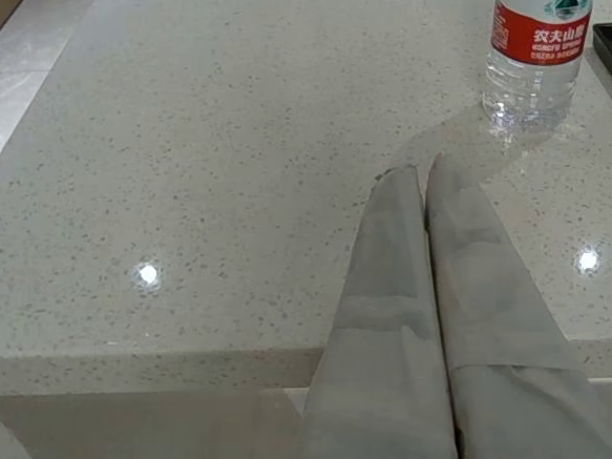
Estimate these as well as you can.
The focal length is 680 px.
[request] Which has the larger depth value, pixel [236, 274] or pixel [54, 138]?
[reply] pixel [54, 138]
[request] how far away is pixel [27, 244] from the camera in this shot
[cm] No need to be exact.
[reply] 44
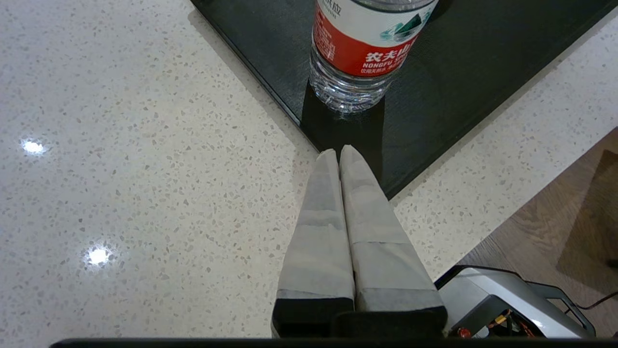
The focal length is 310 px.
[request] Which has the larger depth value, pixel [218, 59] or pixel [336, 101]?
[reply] pixel [218, 59]
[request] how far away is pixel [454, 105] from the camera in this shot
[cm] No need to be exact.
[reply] 25
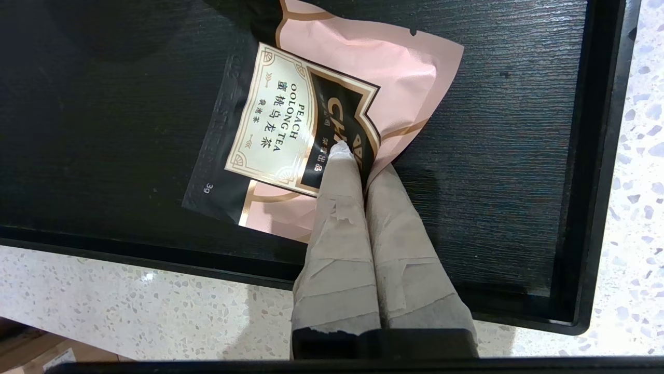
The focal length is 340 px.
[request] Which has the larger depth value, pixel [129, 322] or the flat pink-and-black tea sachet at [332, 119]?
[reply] pixel [129, 322]
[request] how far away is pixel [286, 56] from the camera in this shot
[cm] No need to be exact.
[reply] 12
